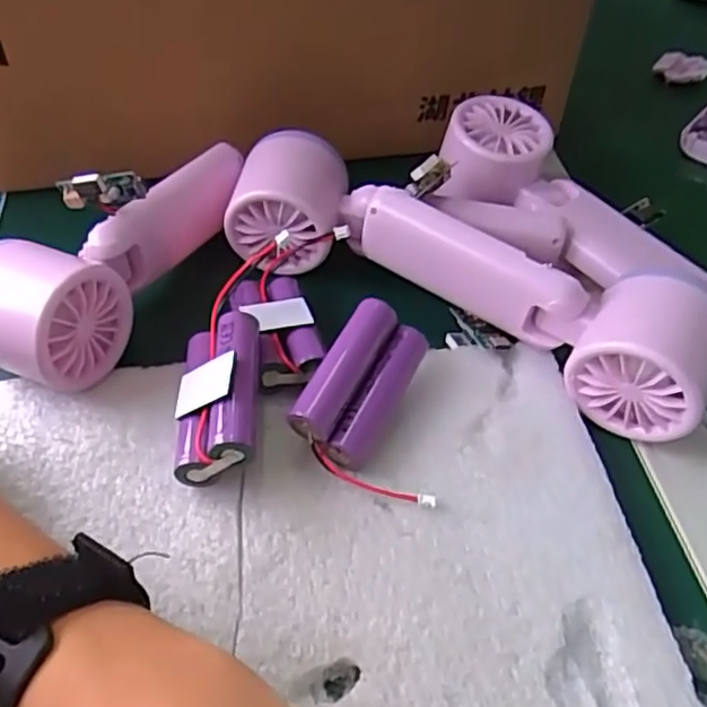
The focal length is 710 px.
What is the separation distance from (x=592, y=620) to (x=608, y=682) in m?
0.020

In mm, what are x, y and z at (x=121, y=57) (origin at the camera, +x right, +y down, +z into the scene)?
(-155, -197, 461)

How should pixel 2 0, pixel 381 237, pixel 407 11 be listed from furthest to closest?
pixel 407 11, pixel 2 0, pixel 381 237

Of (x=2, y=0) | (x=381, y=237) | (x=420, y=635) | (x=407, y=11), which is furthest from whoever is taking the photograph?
(x=407, y=11)

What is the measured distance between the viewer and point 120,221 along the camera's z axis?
32.4 centimetres

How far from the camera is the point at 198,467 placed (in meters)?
0.265

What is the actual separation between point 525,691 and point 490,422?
0.105 metres

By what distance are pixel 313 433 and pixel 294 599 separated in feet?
0.203

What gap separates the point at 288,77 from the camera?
0.501 metres

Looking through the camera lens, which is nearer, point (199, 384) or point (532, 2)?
point (199, 384)

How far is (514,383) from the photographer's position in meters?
0.322

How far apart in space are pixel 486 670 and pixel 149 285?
22.4 cm

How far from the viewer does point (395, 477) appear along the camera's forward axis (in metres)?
0.286

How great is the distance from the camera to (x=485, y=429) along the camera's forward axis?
0.302 meters

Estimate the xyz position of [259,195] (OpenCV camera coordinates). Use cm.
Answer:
(-4.5, -7.5, 33.4)

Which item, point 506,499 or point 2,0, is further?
point 2,0

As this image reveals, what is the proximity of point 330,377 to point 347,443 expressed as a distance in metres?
0.027

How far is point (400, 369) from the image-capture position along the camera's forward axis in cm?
30.2

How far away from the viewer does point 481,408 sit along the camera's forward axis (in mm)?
307

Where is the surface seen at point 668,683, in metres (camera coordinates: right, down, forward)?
(0.103, 0.108, 0.240)

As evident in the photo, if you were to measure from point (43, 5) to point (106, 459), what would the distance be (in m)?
0.293

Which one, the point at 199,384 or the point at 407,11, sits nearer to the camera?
the point at 199,384

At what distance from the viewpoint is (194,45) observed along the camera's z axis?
45.6cm
